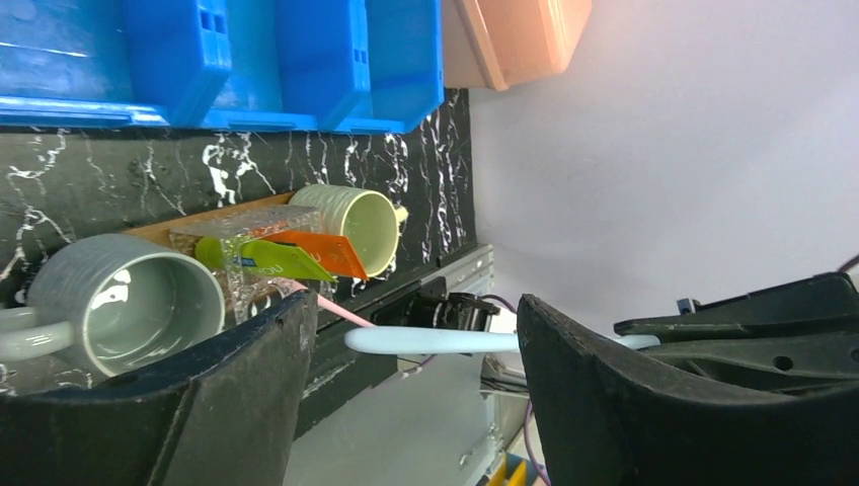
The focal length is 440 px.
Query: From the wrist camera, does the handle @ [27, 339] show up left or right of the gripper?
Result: Left for the handle @ [27, 339].
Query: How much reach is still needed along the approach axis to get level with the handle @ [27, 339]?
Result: 32mm from the fingertips.
